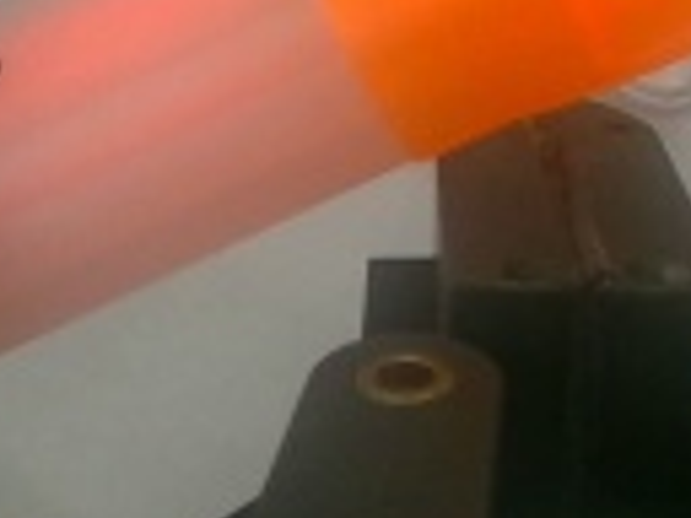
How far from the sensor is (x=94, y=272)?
64mm

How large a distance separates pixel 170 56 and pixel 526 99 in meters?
0.018

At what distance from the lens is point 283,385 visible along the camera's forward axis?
6.34 inches

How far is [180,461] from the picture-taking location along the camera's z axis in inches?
6.25

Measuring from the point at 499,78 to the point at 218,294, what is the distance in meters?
0.117

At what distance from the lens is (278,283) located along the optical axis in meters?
0.170

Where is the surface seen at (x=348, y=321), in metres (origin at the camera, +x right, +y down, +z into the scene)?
(0.001, 0.009, 0.164)

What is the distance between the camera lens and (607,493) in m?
0.077

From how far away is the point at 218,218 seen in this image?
0.207 ft

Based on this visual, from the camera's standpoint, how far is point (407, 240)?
0.557 feet

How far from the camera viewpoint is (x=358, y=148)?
0.061 meters

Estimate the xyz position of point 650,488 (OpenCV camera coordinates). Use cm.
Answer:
(2.0, 1.5, 7.8)

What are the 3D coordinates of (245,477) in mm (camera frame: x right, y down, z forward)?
(-12, 28, 156)

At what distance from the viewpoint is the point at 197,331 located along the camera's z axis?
0.553 ft
